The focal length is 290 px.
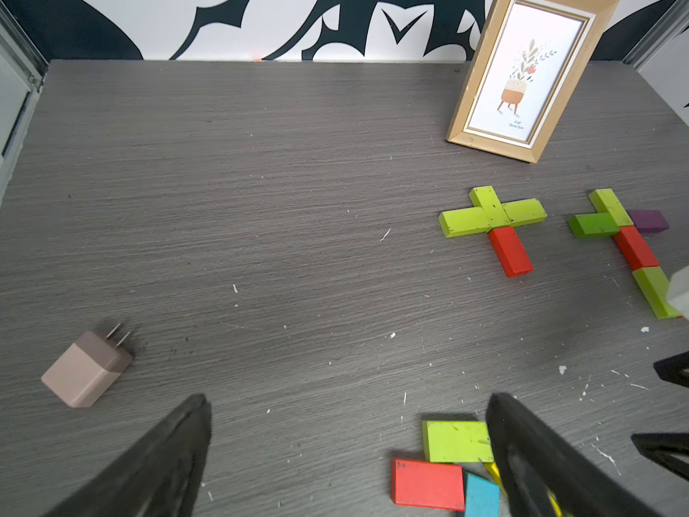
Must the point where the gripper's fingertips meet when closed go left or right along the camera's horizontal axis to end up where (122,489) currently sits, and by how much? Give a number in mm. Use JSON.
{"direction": "left", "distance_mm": 46}

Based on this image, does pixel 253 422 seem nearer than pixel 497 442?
No

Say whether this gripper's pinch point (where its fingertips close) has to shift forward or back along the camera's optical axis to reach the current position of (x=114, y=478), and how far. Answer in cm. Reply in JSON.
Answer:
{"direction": "back", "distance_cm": 3.4}

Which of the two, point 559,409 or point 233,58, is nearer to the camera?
point 559,409

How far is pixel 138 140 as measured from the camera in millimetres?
386

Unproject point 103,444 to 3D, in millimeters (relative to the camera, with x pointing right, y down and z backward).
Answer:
(-204, 146, -247)

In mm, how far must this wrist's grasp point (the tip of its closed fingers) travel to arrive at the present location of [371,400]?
208

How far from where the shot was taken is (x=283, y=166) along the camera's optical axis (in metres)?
0.39

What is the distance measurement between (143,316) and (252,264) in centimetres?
11.6

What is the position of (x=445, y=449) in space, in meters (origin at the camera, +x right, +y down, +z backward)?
(0.090, 0.159, -0.263)

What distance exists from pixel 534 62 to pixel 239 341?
48.6cm

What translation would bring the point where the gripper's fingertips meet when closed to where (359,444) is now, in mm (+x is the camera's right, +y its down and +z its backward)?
(14, 112, -173)

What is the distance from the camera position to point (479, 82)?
38.4 centimetres

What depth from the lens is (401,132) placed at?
448 mm

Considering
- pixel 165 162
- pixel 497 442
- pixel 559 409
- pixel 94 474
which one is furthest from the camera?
pixel 165 162

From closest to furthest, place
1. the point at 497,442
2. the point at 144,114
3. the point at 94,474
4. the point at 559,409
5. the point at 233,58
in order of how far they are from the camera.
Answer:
the point at 497,442, the point at 94,474, the point at 559,409, the point at 144,114, the point at 233,58

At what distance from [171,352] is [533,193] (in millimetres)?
498

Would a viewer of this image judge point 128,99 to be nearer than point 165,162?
No

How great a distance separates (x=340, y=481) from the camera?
0.845 feet

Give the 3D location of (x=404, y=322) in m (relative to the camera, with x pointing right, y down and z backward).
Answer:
(0.066, 0.065, -0.322)

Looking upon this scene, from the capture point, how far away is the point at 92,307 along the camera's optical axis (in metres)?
0.29

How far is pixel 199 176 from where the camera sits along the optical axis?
1.217 feet

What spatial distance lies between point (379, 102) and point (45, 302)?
49.0 cm

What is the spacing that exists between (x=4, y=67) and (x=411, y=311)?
0.65 m

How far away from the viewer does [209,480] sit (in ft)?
0.81

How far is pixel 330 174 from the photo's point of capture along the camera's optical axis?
1.295 feet

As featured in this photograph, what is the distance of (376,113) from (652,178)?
467mm
